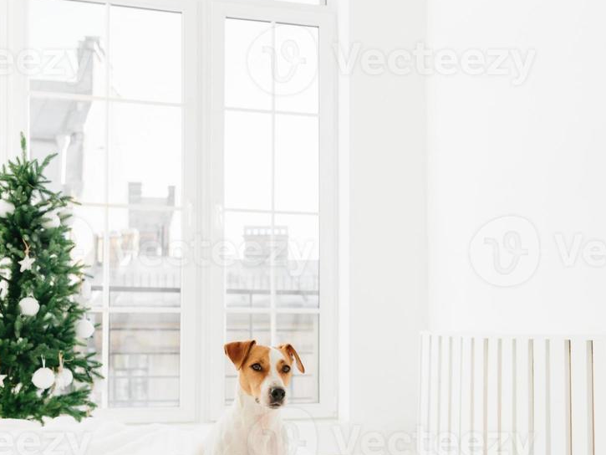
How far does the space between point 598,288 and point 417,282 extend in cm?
178

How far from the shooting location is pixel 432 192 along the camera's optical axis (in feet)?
14.9

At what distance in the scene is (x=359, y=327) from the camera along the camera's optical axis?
4467mm

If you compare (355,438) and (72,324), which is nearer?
(72,324)

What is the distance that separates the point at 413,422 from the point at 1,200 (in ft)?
8.74

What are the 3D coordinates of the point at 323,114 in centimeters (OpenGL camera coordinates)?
(14, 73, -482)

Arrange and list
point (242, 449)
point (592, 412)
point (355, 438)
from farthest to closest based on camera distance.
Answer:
point (355, 438) → point (592, 412) → point (242, 449)

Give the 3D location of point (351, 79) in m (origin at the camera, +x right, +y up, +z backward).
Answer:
(0.31, 0.92, -4.66)

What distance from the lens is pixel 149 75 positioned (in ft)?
15.0

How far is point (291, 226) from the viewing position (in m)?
4.67

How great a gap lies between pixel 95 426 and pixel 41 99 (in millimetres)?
2525

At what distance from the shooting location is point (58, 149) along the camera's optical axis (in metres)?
4.39

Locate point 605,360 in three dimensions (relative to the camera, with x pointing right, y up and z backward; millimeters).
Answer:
(1104, -486, -2591)

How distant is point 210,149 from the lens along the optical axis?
4.57 meters

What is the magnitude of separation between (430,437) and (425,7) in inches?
106

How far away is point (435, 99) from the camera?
457cm

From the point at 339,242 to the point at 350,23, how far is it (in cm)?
138

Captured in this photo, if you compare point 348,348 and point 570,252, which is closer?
point 570,252

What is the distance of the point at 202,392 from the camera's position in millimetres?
4338

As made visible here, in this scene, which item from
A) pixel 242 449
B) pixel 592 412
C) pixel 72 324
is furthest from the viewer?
pixel 72 324

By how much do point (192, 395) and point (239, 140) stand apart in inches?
62.6

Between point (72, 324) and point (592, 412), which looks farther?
point (72, 324)

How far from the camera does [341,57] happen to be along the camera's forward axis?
4795mm
